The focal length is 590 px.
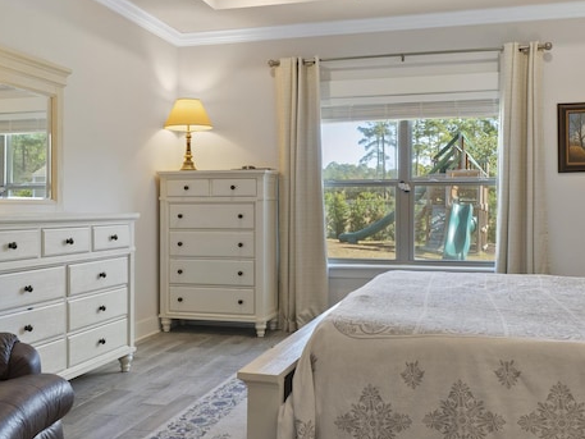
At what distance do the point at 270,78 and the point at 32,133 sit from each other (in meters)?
2.23

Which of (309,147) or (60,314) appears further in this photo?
(309,147)

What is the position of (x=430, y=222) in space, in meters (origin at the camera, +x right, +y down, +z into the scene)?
(1.17, 0.02, 4.98)

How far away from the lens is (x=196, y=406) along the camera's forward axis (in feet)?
10.0

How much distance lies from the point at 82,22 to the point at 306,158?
197 cm

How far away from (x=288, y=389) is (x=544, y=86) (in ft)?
11.8

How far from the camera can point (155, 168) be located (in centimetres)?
503

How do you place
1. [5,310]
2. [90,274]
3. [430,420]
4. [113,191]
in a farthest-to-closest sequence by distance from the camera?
[113,191] → [90,274] → [5,310] → [430,420]

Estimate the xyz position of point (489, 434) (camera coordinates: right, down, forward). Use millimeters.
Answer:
(579, 631, 1703)

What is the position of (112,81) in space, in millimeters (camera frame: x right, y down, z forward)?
(-1318, -1008, 4370)

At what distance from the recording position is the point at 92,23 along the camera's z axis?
4.16m

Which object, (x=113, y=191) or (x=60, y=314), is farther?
(x=113, y=191)

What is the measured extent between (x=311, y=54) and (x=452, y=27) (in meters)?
1.17

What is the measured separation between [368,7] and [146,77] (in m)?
1.85

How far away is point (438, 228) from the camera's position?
4.97 meters

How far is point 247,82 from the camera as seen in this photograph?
523 centimetres

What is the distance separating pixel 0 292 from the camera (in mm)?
2694

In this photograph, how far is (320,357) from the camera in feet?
6.14

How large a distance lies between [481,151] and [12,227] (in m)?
3.57

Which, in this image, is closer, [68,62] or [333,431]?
[333,431]

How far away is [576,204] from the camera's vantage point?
178 inches

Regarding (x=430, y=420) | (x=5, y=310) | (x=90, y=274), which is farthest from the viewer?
(x=90, y=274)

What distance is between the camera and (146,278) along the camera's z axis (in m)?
4.88
